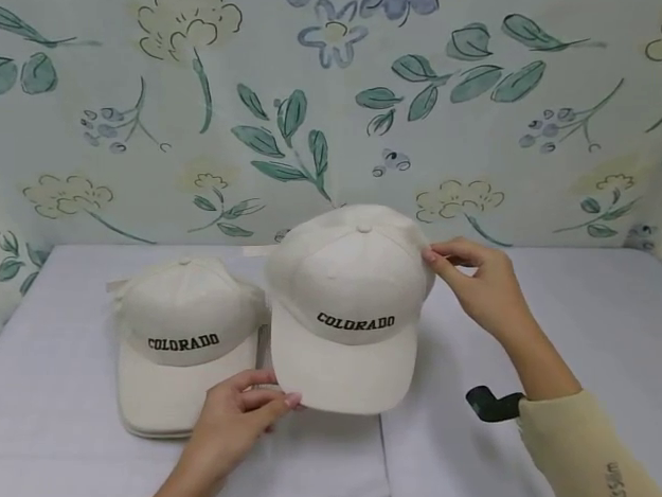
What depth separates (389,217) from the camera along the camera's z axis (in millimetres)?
547

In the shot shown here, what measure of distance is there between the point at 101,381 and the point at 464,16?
2.190 feet

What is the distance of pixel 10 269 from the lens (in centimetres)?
69.7

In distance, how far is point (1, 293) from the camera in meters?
0.684

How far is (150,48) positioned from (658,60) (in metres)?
0.607

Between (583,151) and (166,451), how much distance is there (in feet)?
2.291

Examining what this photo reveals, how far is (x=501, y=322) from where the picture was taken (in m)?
0.502

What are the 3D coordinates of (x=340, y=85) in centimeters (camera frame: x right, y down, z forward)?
(1.3, -23.0, 61.4)

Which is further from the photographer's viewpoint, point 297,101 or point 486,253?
point 297,101

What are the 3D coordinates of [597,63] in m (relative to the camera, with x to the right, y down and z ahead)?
(0.326, -0.254, 0.613)

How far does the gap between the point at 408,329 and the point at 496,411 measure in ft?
0.398

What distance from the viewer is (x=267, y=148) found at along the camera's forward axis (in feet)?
2.225

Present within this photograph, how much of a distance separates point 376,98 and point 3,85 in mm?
470

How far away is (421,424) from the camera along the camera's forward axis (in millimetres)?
618

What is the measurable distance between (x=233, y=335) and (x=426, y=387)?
256 millimetres

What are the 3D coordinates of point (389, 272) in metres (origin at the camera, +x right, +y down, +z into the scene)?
(0.060, 0.027, 0.519)

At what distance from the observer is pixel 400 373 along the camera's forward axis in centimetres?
56.9

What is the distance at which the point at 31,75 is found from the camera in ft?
1.885

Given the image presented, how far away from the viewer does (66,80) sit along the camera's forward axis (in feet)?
1.883
